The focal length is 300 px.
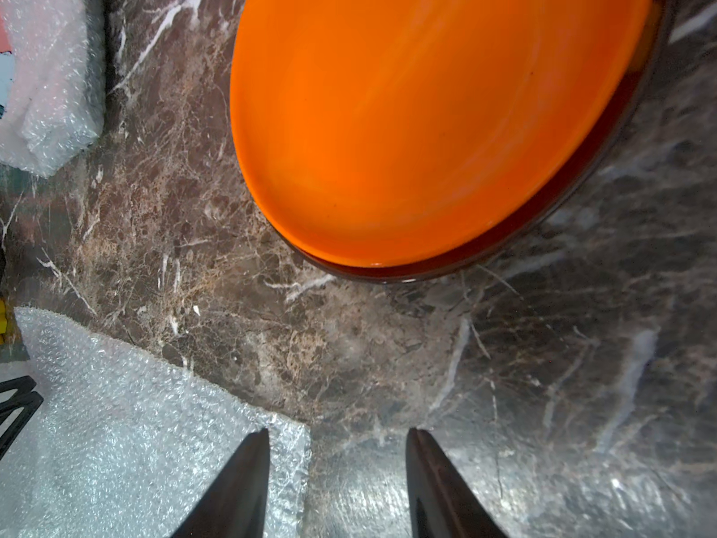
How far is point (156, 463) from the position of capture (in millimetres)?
234

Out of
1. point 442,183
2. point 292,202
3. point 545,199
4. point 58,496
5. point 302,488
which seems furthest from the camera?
point 58,496

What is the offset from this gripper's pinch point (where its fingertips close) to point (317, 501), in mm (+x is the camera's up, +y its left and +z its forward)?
(-66, 15, 69)

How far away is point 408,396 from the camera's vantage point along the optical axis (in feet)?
0.455

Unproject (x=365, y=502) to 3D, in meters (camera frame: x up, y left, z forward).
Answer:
(-0.109, -0.003, 0.149)

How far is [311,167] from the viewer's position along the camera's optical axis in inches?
5.49

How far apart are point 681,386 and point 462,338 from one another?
6.3cm

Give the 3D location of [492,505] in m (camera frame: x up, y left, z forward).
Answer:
(-0.088, -0.053, 0.124)

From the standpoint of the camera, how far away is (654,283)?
10.3cm

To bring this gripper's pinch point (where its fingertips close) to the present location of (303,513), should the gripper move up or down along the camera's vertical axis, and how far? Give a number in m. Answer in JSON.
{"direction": "down", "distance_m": 0.077}

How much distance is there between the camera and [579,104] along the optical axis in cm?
9.1

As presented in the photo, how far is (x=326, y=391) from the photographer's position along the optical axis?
0.517ft

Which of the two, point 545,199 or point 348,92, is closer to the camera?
point 545,199

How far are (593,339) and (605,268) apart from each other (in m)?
0.022

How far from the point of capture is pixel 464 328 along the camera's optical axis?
0.418ft

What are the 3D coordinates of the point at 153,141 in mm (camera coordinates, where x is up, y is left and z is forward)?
(91, 158, 221)

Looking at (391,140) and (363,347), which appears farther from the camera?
(363,347)

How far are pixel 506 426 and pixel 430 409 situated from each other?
0.029 m

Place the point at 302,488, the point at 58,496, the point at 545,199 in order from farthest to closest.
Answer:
the point at 58,496 → the point at 302,488 → the point at 545,199

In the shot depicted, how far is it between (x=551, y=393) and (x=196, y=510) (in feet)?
0.386

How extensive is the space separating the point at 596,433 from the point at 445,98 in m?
0.122

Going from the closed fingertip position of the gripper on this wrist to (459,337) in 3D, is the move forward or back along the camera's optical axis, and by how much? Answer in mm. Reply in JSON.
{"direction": "forward", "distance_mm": 35}

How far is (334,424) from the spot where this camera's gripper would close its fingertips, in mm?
67

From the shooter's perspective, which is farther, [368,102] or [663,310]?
[368,102]

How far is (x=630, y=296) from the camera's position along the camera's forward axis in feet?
0.345

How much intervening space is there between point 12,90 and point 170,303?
0.248 meters

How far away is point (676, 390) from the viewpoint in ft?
0.332
